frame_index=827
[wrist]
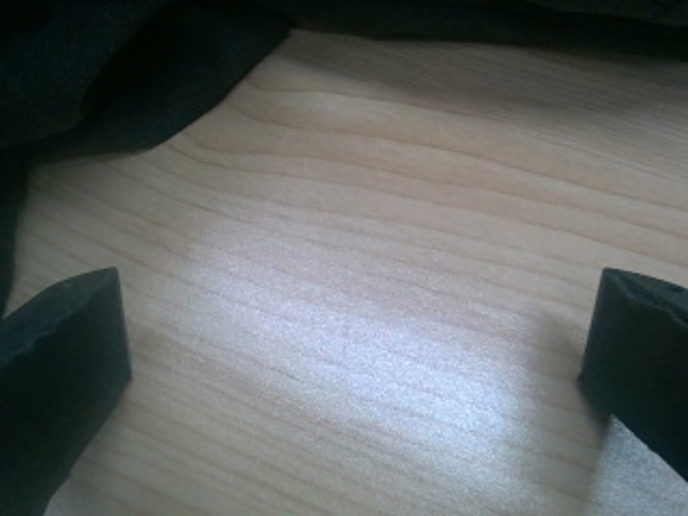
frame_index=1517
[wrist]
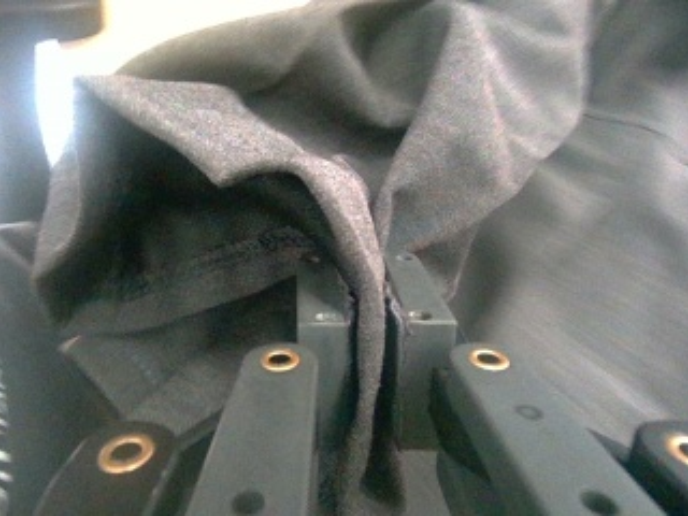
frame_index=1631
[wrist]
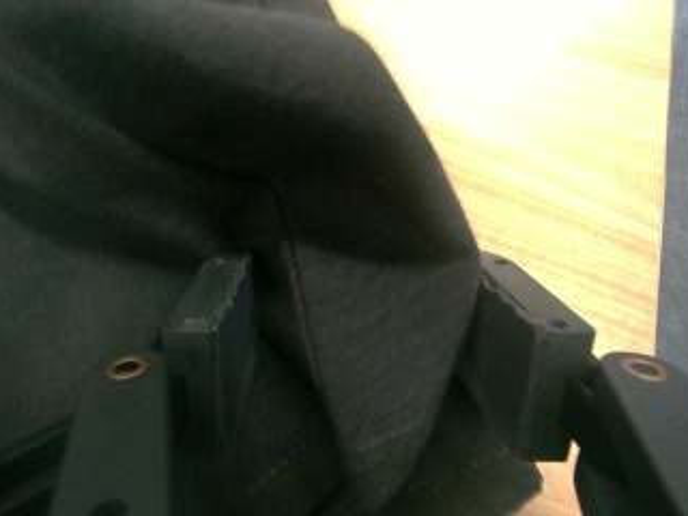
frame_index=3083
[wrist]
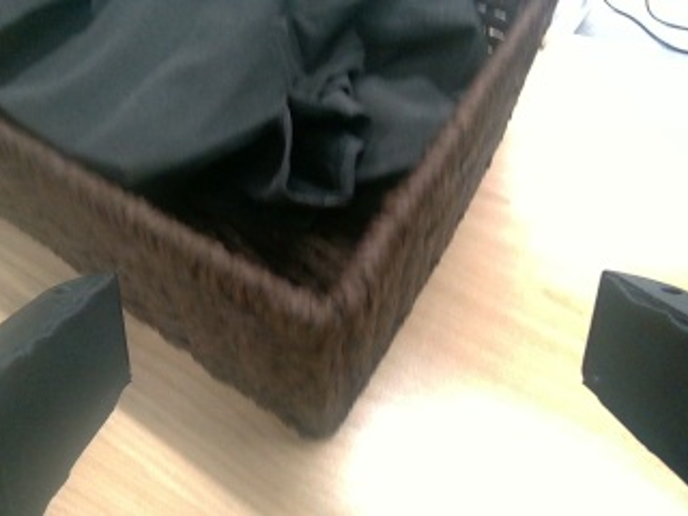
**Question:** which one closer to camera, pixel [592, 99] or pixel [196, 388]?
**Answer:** Closer: pixel [196, 388]

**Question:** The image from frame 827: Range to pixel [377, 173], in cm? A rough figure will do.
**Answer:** Depth: 12 centimeters.

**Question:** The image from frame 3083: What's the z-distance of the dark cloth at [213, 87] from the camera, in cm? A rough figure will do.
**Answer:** Its depth is about 21 centimeters.

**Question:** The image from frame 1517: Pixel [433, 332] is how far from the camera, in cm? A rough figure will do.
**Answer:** Pixel [433, 332] sits about 8 centimeters away.

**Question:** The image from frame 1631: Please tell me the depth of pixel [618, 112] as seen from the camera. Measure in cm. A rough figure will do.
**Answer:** 15 centimeters.

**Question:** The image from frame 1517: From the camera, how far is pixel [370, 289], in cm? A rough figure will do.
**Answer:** The camera is 9 centimeters from pixel [370, 289].

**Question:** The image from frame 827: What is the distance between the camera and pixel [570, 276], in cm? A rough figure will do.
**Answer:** 11 centimeters from the camera.

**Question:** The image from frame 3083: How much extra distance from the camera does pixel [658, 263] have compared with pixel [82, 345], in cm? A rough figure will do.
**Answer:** I'd say 21 centimeters.

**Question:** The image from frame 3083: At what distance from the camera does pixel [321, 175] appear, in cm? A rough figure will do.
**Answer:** Maybe 24 centimeters.

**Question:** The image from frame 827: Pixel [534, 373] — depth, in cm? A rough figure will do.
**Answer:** It's roughly 10 centimeters from the lens.

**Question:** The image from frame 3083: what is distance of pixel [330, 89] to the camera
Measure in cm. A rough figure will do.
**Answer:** Roughly 25 centimeters from the viewpoint.

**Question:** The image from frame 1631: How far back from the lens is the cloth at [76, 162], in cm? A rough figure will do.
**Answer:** About 10 centimeters from the camera.

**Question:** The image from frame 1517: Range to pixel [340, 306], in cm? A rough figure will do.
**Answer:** About 9 centimeters from the camera.

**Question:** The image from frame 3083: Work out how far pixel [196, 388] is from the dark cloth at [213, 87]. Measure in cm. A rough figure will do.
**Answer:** Around 14 centimeters.

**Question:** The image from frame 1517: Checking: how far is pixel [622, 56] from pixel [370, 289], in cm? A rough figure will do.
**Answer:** About 31 centimeters, straight-line.

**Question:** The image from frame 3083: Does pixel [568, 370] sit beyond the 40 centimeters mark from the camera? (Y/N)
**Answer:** N

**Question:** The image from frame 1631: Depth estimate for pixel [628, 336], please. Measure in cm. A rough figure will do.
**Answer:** 12 centimeters from the camera.

